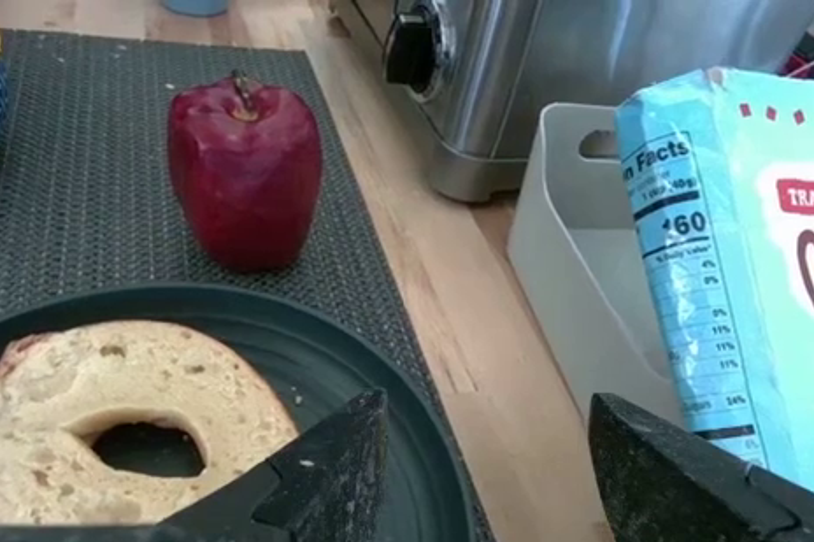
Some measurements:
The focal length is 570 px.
Is the red apple wider than a width of 10 centimeters?

no

If the robot picked up the bagel, which horizontal direction would it need to carry it to reach the red apple?

right

is the bagel down or up from the red apple in the photo? one word answer

down

